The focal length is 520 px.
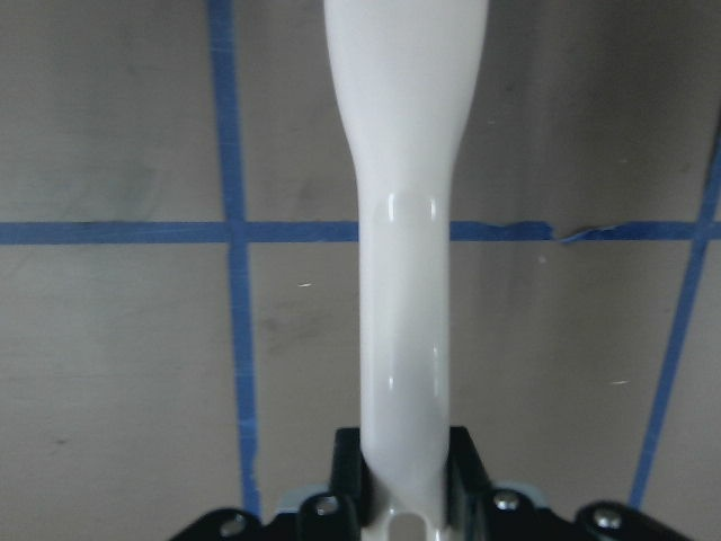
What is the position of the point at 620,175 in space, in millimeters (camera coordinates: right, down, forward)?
(124, -45, 256)

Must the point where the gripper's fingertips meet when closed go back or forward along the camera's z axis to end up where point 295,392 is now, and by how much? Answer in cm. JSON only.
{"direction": "forward", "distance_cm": 11.4}

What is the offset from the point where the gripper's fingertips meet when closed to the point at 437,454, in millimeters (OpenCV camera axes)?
(7, -12, -28)

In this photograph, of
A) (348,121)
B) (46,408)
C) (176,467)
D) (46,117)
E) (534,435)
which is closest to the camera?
(348,121)

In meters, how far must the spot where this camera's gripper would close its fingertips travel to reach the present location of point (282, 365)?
0.120

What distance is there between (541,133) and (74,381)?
254 millimetres

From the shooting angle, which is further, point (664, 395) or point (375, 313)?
point (664, 395)

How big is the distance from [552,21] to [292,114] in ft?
0.396

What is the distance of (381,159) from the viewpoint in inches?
4.87

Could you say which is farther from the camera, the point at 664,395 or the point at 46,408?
the point at 664,395

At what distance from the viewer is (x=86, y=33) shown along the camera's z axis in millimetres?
205

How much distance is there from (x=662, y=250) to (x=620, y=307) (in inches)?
1.44

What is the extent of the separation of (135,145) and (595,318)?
24.4 centimetres

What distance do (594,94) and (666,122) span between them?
41mm

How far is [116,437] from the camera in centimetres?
26.8

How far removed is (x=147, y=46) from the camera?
0.210 meters

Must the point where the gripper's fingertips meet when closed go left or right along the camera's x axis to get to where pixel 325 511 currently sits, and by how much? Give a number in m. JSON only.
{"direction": "left", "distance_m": 0.020}

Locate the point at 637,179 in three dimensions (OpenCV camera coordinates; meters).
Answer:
(0.134, -0.043, 0.258)

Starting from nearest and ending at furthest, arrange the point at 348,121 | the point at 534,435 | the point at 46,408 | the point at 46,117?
the point at 348,121 < the point at 46,117 < the point at 46,408 < the point at 534,435

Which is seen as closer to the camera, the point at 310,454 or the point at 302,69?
the point at 302,69

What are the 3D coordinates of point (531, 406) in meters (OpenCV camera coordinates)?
(0.093, 0.079, 0.296)

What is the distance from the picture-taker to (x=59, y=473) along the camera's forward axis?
27.1 centimetres

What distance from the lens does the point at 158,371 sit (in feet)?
0.849

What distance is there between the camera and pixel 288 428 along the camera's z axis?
0.280 metres

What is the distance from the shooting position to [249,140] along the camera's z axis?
0.227 metres

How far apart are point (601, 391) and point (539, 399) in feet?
0.122

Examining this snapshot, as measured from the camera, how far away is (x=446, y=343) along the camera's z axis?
0.132 metres
